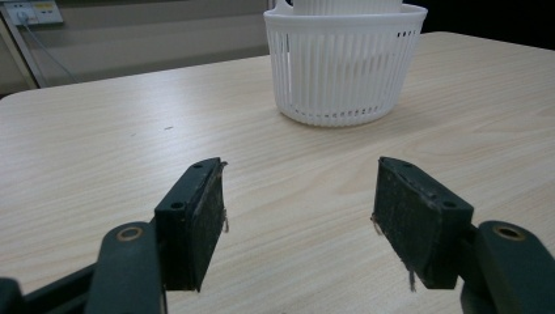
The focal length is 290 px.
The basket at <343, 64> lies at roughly 23.5 cm from the camera.
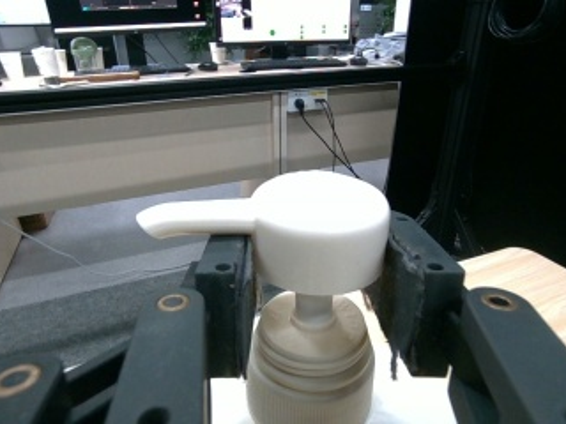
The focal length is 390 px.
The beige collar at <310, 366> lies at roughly 8.4 cm from the camera.
